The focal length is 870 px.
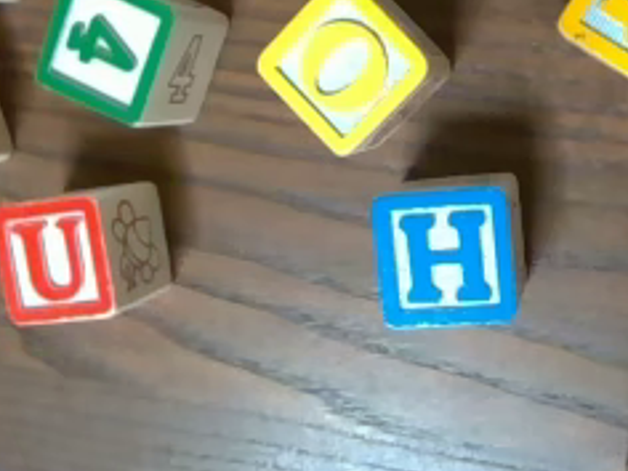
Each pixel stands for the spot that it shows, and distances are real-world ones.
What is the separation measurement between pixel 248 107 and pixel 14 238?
6.6 centimetres

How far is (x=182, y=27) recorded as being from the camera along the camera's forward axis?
0.672 ft

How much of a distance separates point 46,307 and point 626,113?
15.0 centimetres

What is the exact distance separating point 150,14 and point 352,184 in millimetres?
65

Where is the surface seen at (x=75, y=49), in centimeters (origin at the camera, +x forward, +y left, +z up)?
(20.9, 5.5, 4.4)

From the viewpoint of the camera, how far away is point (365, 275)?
0.746 ft

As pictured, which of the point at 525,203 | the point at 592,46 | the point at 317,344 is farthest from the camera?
the point at 317,344

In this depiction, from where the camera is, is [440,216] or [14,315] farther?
[14,315]

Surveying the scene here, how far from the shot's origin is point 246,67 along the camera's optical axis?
0.228 meters

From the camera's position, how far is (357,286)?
0.751 ft

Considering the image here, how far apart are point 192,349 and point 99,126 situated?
0.067 meters

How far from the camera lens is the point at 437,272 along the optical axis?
0.190 metres

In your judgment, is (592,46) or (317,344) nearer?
(592,46)

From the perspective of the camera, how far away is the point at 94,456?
0.864 ft

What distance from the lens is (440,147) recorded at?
0.215 meters

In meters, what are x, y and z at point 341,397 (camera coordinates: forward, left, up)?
(0.235, -0.008, -0.043)

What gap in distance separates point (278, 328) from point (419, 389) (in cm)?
4.1

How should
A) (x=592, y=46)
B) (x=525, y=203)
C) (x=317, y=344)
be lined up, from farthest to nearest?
(x=317, y=344) → (x=525, y=203) → (x=592, y=46)

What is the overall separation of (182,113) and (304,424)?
90 millimetres

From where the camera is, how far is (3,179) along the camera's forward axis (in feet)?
0.844

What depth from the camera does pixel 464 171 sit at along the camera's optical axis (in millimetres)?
214

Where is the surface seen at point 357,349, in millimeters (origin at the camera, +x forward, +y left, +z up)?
(232, -12, -30)
